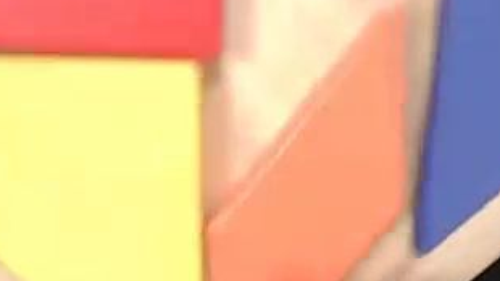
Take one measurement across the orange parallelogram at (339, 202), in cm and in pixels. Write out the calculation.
Physical size ~ 2.7 cm
Edge pixels: (272, 147), (380, 236)
Size in pixels = sqrt((380 - 272)**2 + (236 - 147)**2) = 140 px
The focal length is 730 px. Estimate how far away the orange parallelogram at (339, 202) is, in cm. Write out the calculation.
Depth = focal length * physical size / size in pixels = 730 * 2.7 / 140 = 14.1 cm
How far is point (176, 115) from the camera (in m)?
0.13
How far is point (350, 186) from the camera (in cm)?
13.7
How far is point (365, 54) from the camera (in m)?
0.13
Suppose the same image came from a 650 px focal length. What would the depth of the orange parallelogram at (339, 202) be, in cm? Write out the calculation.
Depth = focal length * physical size / size in pixels = 650 * 2.7 / 140 = 12.5 cm
